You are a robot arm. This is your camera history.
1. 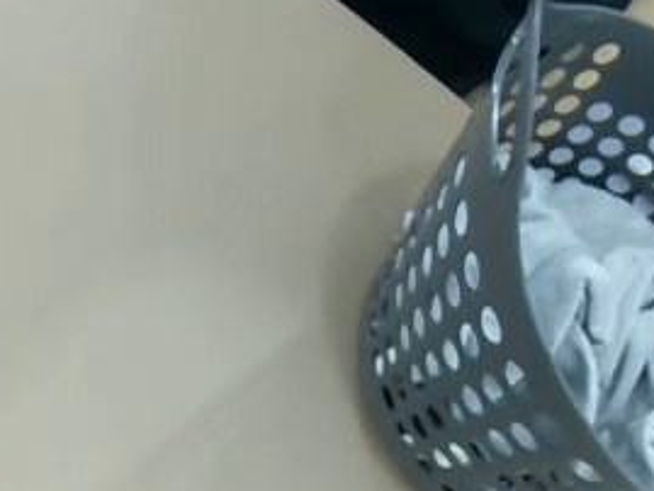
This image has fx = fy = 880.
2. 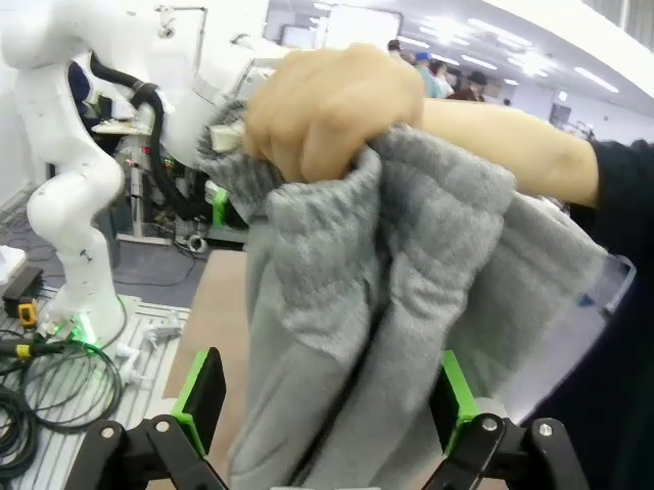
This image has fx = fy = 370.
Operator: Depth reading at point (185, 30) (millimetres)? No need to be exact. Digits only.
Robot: 2011
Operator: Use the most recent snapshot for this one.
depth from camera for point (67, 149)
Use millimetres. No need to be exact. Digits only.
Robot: 550
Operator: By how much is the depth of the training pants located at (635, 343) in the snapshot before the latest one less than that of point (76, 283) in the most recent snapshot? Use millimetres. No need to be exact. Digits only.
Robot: 222
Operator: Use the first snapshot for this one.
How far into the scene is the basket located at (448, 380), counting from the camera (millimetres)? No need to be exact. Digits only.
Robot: 383
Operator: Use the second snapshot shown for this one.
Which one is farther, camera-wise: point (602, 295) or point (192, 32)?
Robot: point (602, 295)
